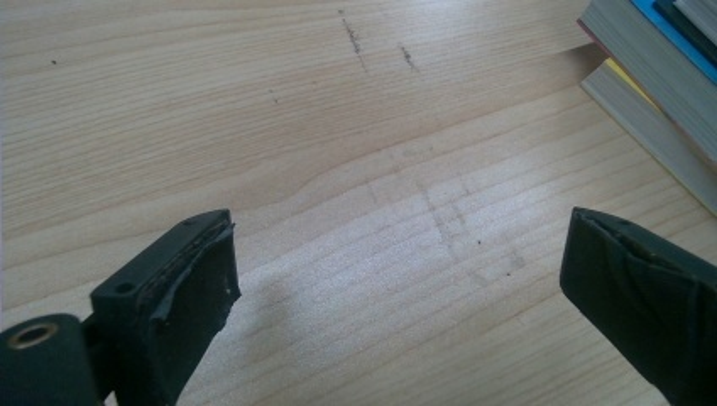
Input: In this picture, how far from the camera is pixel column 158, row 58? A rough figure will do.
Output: Maybe 16 centimetres.
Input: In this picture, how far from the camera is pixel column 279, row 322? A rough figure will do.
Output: Maybe 12 centimetres.
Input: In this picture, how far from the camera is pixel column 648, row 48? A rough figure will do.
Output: Maybe 14 centimetres.
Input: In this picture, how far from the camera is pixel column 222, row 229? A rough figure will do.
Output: Maybe 8 centimetres.
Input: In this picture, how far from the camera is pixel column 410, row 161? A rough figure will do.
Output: Maybe 15 centimetres.
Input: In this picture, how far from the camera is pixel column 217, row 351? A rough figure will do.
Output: Maybe 12 centimetres.
